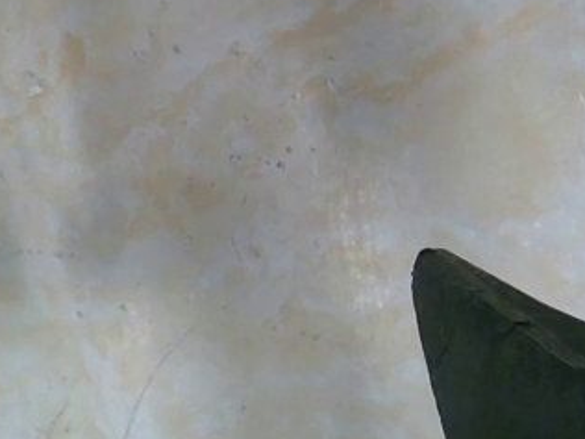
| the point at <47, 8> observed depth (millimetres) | 312 |
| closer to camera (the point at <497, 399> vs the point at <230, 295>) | point at <497, 399> |
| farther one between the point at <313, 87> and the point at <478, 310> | point at <313, 87> |
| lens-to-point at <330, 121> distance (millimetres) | 294 |
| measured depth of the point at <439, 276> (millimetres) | 138 |
